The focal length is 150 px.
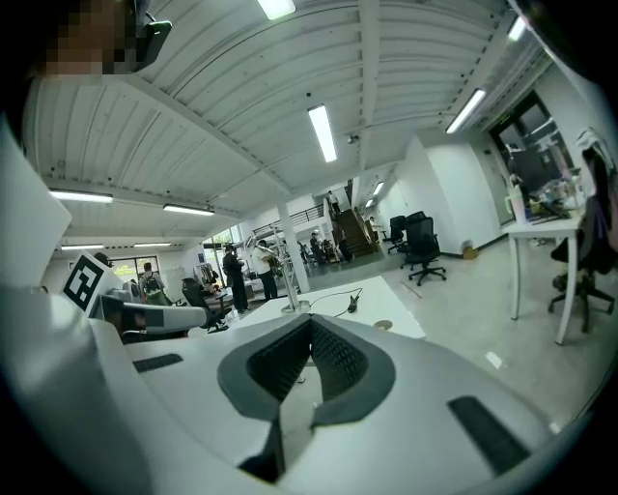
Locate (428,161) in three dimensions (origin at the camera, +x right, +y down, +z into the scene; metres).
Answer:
(2.432, -1.716, 2.295)

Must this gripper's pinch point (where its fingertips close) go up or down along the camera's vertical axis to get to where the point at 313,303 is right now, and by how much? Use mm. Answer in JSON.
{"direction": "down", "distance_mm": 255}

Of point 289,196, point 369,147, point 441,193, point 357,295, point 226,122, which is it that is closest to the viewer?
point 357,295

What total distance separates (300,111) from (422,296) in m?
3.06

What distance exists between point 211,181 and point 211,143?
1.01 m

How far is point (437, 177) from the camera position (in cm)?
220.7

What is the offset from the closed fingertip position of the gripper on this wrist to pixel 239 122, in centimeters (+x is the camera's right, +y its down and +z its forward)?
(-91.4, -165.3, 135.8)

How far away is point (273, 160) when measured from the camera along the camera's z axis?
2530 mm

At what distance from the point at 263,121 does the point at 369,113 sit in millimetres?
1526

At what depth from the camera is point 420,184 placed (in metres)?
2.86

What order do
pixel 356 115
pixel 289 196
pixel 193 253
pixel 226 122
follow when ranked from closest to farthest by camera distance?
pixel 226 122 < pixel 356 115 < pixel 289 196 < pixel 193 253

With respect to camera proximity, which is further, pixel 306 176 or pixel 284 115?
pixel 306 176

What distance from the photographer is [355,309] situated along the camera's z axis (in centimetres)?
53.2

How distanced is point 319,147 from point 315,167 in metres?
0.70

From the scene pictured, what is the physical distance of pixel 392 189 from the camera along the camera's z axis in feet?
14.62

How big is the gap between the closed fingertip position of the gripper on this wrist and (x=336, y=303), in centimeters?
60.8

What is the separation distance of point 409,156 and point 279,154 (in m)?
3.04

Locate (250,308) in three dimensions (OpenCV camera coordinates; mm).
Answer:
(-1559, 1664, 3472)

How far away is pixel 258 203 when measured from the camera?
4.20 m

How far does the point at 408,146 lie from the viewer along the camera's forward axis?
268.3 centimetres

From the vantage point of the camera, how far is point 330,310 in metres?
0.59

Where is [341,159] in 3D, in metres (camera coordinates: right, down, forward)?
(0.708, -1.976, 3.048)

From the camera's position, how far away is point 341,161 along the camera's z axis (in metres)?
3.18

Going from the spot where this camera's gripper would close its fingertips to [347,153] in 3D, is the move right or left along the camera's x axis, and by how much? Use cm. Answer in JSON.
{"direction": "right", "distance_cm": 81.0}

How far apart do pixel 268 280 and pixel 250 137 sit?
2.87m

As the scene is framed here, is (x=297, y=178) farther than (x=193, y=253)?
No

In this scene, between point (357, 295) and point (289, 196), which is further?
point (289, 196)
